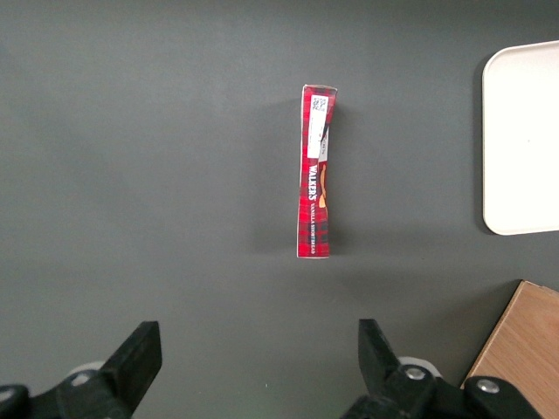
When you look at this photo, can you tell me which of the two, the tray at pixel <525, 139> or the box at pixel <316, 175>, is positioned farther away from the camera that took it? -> The tray.
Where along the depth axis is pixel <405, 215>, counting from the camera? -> About 0.514 meters.
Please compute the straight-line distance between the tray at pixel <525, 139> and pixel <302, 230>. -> About 0.349 meters.
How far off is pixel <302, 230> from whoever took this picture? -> About 0.426 meters.
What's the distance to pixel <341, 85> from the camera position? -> About 0.482 meters.
